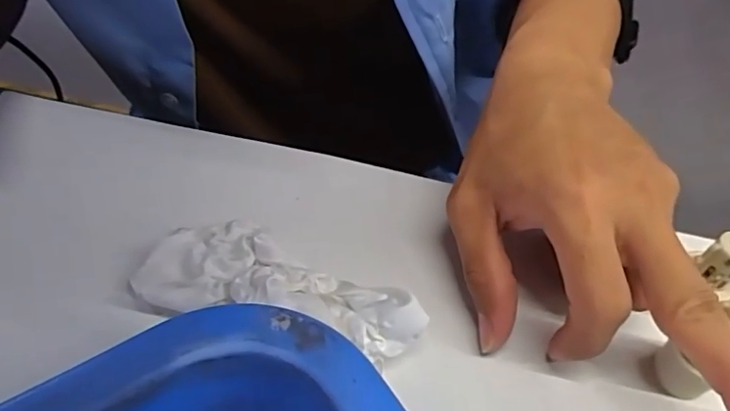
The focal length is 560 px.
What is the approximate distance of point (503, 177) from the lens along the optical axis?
0.213m

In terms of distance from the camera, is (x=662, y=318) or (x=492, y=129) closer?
(x=662, y=318)

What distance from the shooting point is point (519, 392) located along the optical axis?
21.3cm

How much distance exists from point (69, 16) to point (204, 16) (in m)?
0.078

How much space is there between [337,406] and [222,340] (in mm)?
40

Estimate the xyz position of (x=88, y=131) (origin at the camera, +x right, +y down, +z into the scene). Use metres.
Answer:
(-0.149, -0.040, 0.299)

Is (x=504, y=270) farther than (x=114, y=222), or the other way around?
(x=114, y=222)

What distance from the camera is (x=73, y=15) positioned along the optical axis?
0.974 feet

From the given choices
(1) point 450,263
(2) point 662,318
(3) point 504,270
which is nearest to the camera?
(2) point 662,318

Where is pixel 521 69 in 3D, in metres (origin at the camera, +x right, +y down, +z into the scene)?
(0.069, -0.060, 0.245)

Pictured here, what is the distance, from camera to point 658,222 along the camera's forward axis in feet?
0.614

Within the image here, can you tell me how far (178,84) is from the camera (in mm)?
325

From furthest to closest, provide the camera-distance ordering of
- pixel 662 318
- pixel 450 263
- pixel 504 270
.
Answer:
pixel 450 263 > pixel 504 270 > pixel 662 318

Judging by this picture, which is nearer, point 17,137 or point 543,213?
point 543,213

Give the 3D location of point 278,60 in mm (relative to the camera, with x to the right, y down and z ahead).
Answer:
(-52, -87, 334)

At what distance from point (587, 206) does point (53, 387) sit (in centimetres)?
17.4

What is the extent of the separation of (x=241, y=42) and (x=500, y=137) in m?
0.166

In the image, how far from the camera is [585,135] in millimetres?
207

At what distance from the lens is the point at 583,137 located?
0.207m

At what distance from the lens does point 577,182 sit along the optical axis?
19.3 centimetres

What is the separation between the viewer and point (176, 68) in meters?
0.316

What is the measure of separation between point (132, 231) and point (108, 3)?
119mm

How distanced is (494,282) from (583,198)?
4.7 cm
